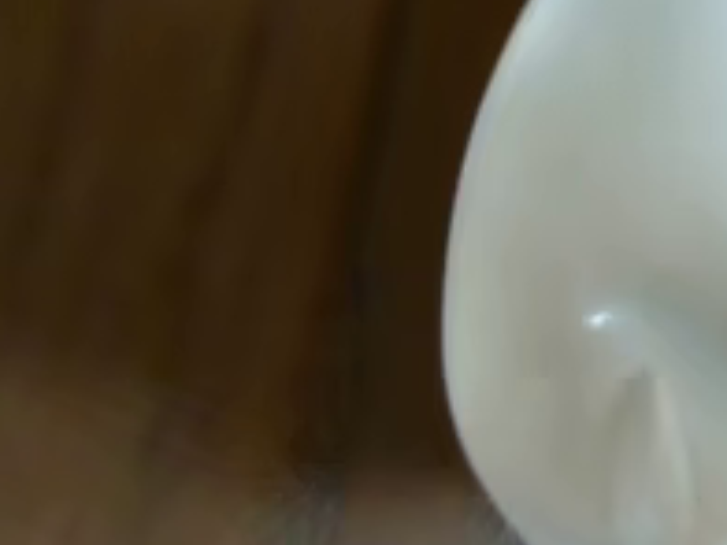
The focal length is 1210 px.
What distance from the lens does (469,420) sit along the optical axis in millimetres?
103

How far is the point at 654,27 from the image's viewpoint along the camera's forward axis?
0.313ft

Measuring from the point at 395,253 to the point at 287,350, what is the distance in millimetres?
13

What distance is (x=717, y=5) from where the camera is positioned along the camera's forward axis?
9.4 cm

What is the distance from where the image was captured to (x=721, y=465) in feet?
0.34

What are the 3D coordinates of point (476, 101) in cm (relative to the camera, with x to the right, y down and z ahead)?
(1.0, -1.4, 10.2)

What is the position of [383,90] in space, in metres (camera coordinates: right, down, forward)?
(0.002, -0.015, 0.103)

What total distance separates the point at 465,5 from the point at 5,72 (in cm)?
4.0

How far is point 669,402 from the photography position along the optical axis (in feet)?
0.34

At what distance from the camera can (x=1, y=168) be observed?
108mm

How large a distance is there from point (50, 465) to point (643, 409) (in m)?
0.06

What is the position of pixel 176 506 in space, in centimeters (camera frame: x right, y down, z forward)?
(-1.7, 2.2, 11.3)

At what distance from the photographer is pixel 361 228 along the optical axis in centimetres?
10.6

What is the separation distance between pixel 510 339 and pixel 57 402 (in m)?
0.04

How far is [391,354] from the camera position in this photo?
10.8cm

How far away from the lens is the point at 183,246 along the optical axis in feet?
0.35

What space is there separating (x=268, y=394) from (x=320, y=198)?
19mm
